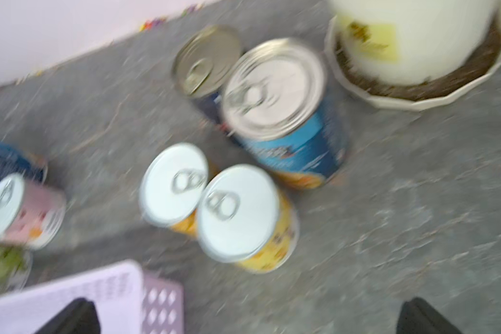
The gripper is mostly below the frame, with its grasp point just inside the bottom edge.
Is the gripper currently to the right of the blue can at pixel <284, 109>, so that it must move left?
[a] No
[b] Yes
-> a
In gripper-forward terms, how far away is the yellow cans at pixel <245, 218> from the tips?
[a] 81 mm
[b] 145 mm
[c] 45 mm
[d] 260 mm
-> b
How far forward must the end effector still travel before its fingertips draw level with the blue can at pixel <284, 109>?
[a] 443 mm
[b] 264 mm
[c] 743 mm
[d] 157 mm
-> d
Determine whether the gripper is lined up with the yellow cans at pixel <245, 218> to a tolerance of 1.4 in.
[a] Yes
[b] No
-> b
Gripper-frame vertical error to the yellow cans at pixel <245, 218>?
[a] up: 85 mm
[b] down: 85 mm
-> b
